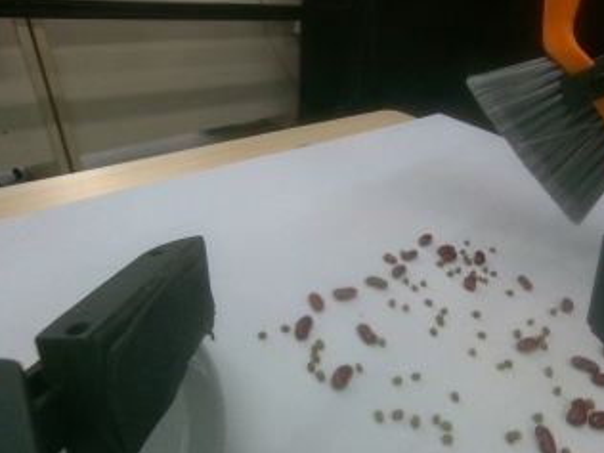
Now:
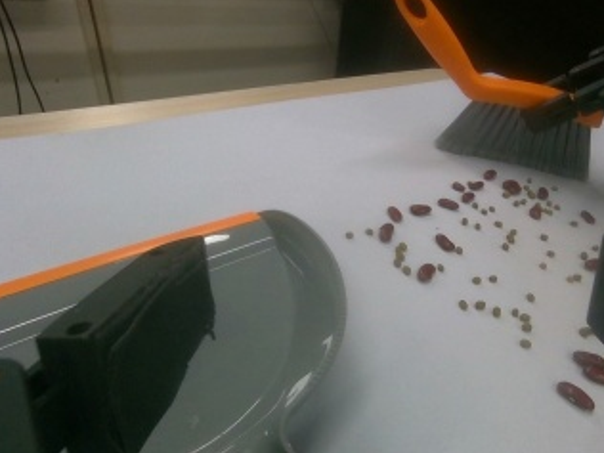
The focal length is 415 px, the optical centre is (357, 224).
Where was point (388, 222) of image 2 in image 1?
[307, 314]
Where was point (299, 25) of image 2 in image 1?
[258, 64]
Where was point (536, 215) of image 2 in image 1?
[470, 285]
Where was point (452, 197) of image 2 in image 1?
[380, 274]
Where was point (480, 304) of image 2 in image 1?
[398, 413]
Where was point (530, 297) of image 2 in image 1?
[455, 396]
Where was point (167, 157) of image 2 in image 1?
[72, 251]
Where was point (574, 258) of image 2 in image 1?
[507, 338]
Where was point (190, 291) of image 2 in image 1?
on the gripper
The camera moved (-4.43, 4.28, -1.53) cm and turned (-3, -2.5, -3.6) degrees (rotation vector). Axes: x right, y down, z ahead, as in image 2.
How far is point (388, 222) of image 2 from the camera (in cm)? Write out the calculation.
Same point in image 1: (307, 314)
Lens distortion: small
With the camera's turn undone = (307, 314) rotated by (3, 2.5, 3.6) degrees = (321, 288)
Shift in x = 321 - 388 = -67 px
Pixels from centre = 321 - 357 = -36 px
Depth = (focal length * move right - pixels from centre * move ahead) / shift = (415 * (-4.43) - (-36) * (-1.53)) / (-67) = (-1838.45 - 55.08) / (-67) = -1893.53 / (-67) = 28.3 cm
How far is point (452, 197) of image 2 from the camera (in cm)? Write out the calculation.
Same point in image 1: (380, 274)
Lens distortion: small
With the camera's turn undone = (380, 274) rotated by (3, 2.5, 3.6) degrees = (396, 254)
Shift in y = 254 - 197 = 57 px
Pixels from centre = 254 - 224 = 30 px
Depth = (focal length * move down - pixels from centre * move ahead) / shift = (415 * 4.28 - 30 * (-1.53)) / 57 = (1776.2 - (-45.9)) / 57 = 1822.1 / 57 = 32.0 cm
